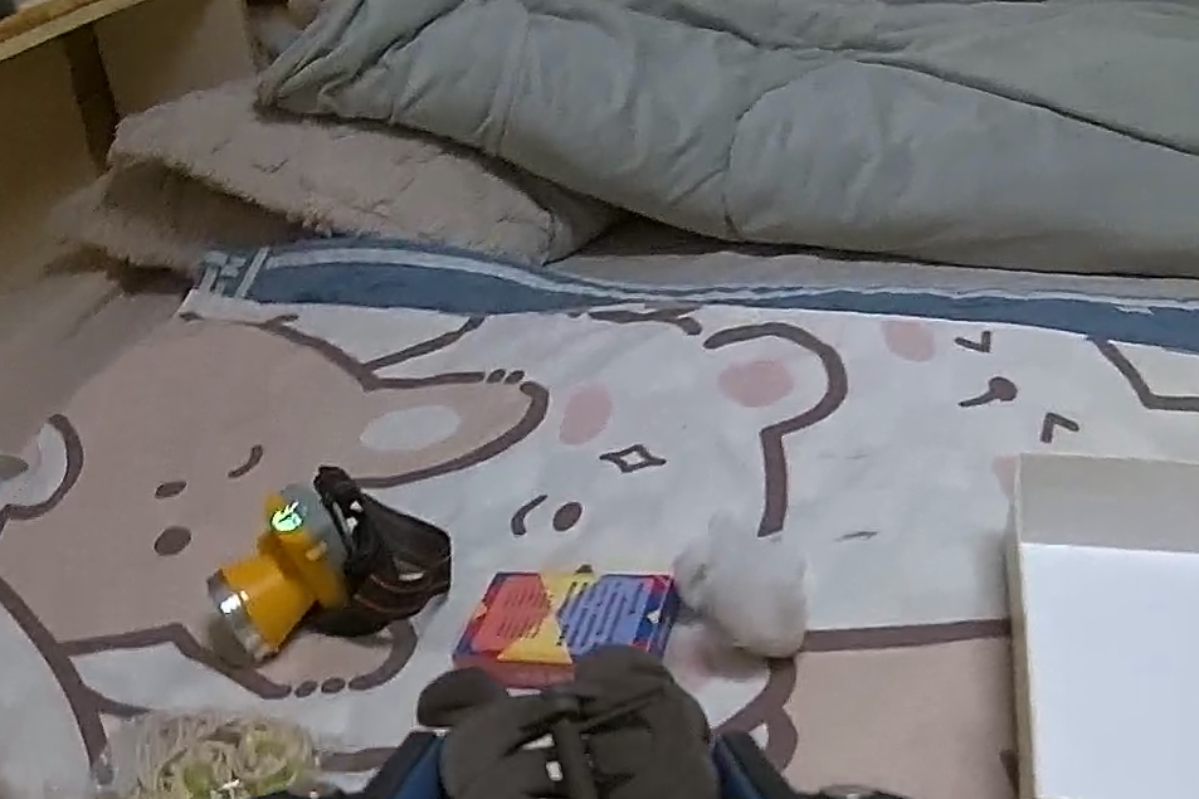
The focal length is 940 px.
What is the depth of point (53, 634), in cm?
45.3
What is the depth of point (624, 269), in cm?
79.0
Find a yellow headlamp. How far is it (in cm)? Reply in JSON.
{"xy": [302, 573], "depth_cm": 44.4}
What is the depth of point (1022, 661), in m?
0.332
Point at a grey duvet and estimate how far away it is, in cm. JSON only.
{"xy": [948, 74], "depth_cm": 70.8}
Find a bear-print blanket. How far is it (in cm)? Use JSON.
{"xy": [696, 425], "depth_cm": 54.1}
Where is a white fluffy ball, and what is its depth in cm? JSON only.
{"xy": [747, 583], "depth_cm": 38.3}
